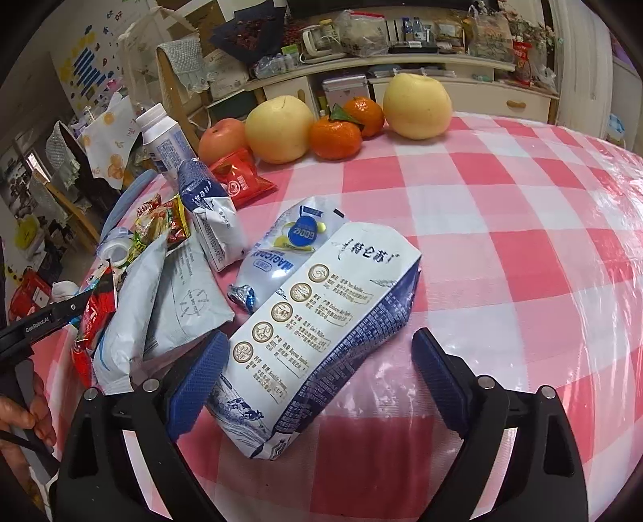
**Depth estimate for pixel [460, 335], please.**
roughly 0.113 m

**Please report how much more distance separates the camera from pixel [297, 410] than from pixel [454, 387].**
roughly 0.023 m

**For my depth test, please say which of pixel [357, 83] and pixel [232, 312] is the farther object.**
pixel [357, 83]

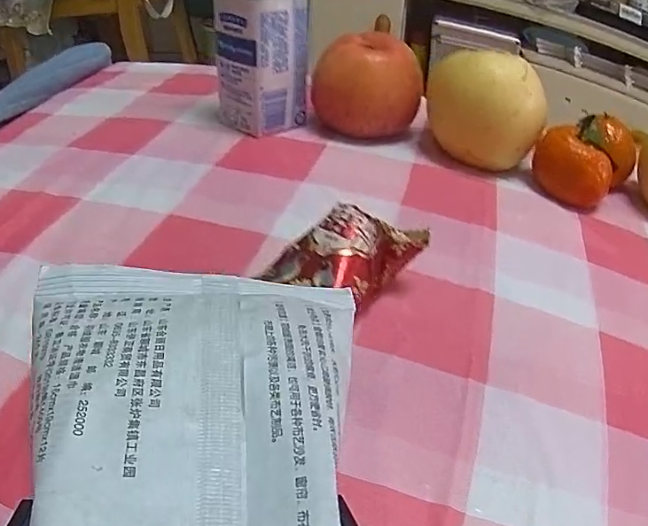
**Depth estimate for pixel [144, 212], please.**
roughly 0.277 m

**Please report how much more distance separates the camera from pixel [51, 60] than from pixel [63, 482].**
roughly 0.359 m

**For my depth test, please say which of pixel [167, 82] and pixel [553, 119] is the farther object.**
pixel [553, 119]

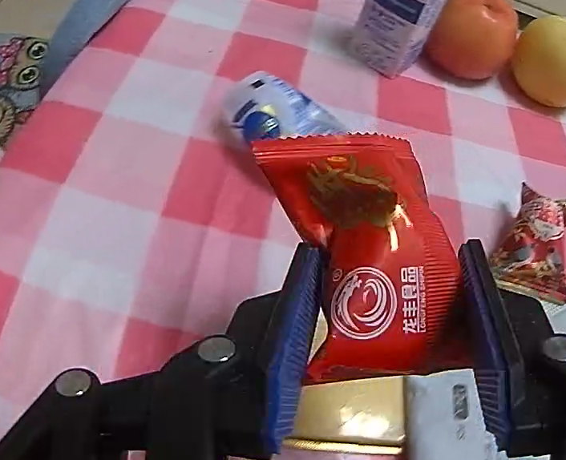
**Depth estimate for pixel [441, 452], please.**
roughly 0.180 m

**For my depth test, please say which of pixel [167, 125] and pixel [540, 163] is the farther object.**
pixel [540, 163]

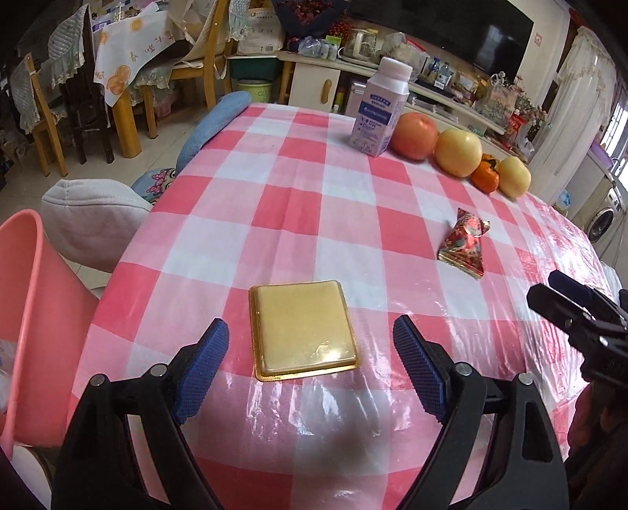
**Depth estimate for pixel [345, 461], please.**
roughly 0.099 m

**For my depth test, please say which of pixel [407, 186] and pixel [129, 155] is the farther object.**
pixel [129, 155]

